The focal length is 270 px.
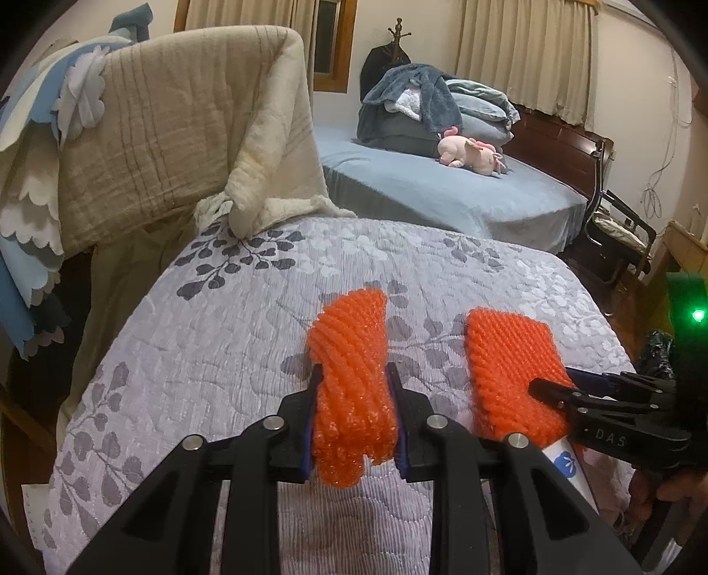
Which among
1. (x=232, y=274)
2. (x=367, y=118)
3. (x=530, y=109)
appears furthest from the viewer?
(x=530, y=109)

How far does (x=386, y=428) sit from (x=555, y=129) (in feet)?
8.615

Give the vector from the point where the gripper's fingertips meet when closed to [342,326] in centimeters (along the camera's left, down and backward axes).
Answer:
(0.5, -2.2, -0.6)

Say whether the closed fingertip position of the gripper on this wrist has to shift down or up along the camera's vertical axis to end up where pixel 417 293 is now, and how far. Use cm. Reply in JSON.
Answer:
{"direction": "up", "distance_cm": 4.2}

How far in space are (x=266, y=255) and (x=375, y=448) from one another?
0.828 feet

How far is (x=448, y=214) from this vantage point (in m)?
0.573

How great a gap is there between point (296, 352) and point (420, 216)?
52.0 centimetres

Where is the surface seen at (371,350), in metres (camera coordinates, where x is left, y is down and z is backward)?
(-0.008, 0.022, -0.119)

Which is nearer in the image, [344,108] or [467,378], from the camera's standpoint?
[467,378]

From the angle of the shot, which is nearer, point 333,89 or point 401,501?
point 401,501

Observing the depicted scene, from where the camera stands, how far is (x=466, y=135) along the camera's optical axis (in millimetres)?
1064

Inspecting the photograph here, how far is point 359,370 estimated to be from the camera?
0.103 m

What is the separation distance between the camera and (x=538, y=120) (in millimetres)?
1527

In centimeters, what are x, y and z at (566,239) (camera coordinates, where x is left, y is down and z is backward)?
(-131.2, -37.8, -125.8)

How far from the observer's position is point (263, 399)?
0.534ft

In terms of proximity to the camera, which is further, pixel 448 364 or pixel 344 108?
pixel 344 108

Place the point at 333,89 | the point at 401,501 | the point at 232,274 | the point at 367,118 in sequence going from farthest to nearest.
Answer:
the point at 333,89 → the point at 367,118 → the point at 232,274 → the point at 401,501

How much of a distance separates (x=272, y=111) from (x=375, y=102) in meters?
1.111

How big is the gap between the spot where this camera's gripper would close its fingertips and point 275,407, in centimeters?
6.7

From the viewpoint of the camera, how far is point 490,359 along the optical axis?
18.8 cm

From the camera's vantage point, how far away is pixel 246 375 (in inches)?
6.84

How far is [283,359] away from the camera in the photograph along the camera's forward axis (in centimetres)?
18.9

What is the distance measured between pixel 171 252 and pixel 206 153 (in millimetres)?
1086

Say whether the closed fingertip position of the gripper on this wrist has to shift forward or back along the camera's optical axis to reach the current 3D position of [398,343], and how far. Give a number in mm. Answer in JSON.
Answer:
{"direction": "forward", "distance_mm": 81}

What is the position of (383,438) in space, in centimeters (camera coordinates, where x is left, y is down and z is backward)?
(-0.9, 4.2, -7.6)

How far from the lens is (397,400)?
9.1cm

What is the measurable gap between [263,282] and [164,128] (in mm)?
257
